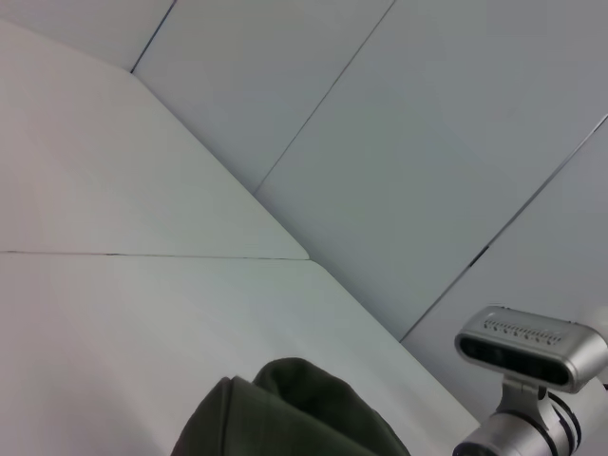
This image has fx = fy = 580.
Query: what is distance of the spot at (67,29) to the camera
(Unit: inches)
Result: Somewhere near 41.3 in.
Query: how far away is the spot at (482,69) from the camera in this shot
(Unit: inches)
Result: 36.3 in or so.
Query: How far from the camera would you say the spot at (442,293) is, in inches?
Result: About 36.8 in from the camera.
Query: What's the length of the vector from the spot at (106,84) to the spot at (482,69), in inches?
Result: It's about 25.3 in.
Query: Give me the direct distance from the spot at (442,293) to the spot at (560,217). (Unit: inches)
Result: Close to 8.3 in.
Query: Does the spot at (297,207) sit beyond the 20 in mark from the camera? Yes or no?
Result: Yes.
